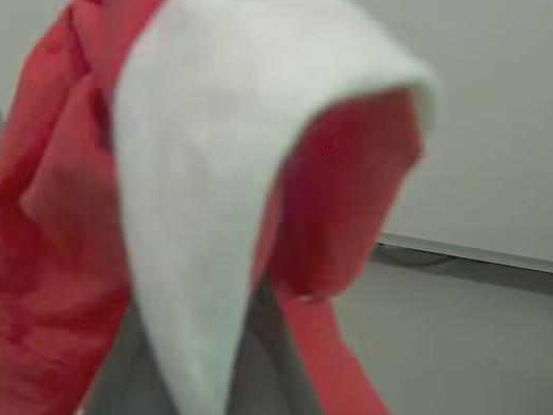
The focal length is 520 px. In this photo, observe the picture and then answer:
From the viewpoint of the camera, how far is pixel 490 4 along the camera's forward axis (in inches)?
21.60

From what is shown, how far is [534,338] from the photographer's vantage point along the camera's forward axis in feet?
2.379

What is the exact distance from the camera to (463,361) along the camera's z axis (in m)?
0.695

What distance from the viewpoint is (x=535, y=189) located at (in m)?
0.666

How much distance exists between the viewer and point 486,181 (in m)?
0.675

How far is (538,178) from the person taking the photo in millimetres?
655

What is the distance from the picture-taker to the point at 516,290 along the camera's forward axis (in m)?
0.793

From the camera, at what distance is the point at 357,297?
77.3 cm

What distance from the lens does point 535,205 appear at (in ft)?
2.227
